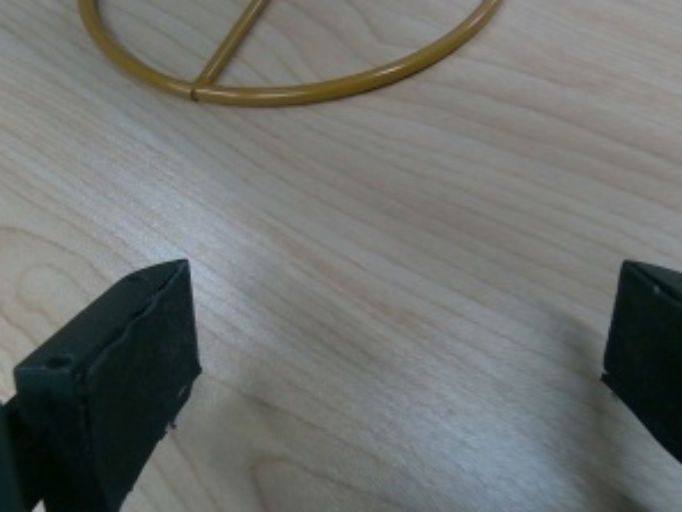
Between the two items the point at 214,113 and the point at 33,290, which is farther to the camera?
the point at 214,113

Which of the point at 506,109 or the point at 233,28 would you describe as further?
the point at 233,28

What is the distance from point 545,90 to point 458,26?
35 mm

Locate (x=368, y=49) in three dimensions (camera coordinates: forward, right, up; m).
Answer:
(0.156, 0.009, 0.065)

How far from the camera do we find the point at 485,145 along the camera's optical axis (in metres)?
0.134

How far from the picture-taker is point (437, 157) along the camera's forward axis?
134 millimetres

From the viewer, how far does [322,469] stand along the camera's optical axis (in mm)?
99

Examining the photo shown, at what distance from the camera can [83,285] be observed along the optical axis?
0.411 feet

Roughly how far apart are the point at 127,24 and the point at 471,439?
0.171m

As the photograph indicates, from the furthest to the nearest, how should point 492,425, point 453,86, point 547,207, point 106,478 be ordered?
point 453,86 > point 547,207 > point 492,425 > point 106,478

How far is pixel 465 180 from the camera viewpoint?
0.130 m

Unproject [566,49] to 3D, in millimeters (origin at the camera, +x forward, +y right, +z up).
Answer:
(149, 69, 63)

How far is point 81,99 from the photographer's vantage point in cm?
15.8

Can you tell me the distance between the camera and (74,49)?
17.1cm

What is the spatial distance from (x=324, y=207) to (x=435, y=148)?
1.37 inches

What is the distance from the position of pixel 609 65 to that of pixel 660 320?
0.333 ft

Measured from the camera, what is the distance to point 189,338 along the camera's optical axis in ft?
0.305

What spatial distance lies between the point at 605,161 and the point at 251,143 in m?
0.096

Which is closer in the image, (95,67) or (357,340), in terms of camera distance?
(357,340)

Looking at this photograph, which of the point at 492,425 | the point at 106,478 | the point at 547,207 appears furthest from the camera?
the point at 547,207

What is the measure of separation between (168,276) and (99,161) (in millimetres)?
79

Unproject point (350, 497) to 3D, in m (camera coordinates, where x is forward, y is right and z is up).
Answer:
(0.097, 0.002, -0.047)

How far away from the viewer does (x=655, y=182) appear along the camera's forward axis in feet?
0.406
